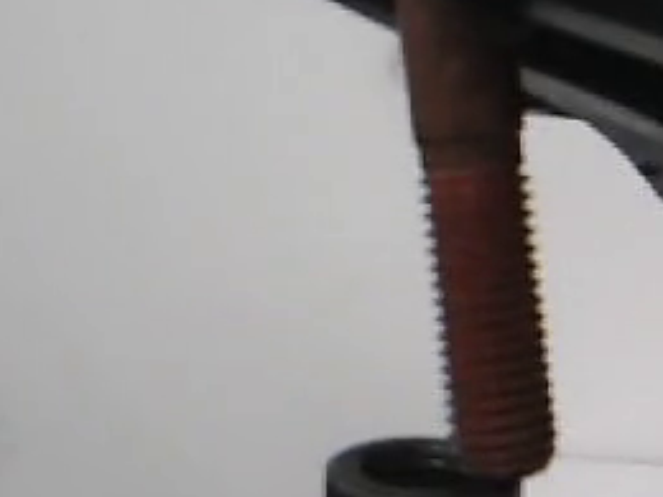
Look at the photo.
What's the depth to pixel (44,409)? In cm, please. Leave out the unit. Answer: 111.5
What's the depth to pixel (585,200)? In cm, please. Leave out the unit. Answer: 77.7
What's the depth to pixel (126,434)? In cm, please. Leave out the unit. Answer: 106.5
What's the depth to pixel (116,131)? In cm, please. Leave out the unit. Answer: 95.8
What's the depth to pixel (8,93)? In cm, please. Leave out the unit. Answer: 101.0
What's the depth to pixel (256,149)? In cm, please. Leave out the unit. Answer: 88.9
